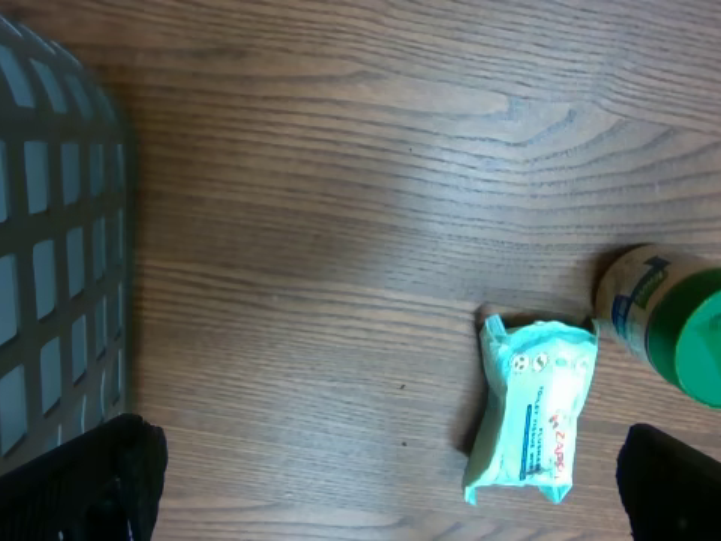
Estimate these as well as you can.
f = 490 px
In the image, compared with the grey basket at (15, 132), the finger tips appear lower.
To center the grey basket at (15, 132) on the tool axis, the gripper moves 11.0 cm left and 4.6 cm up.
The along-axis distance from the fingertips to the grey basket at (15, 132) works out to 7.7 cm.
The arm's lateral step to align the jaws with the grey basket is 11.0 cm left.
